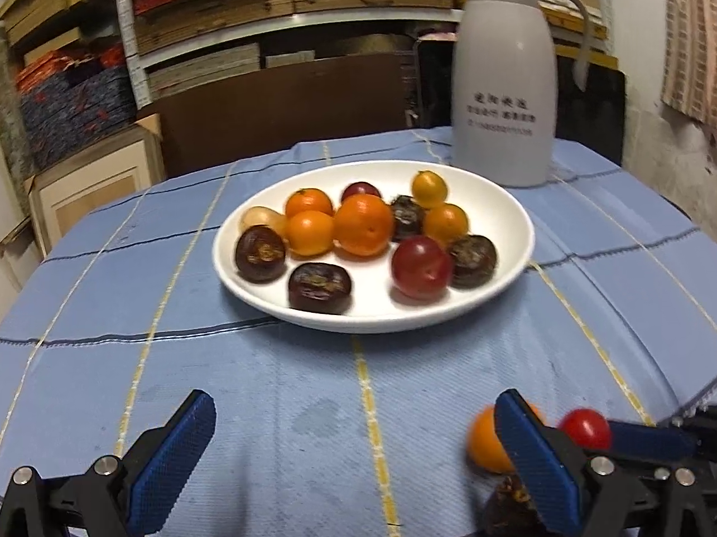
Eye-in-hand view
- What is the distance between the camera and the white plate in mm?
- 281 mm
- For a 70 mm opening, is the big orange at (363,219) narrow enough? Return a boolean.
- true
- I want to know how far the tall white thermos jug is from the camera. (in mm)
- 287 mm
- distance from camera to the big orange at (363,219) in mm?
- 246 mm
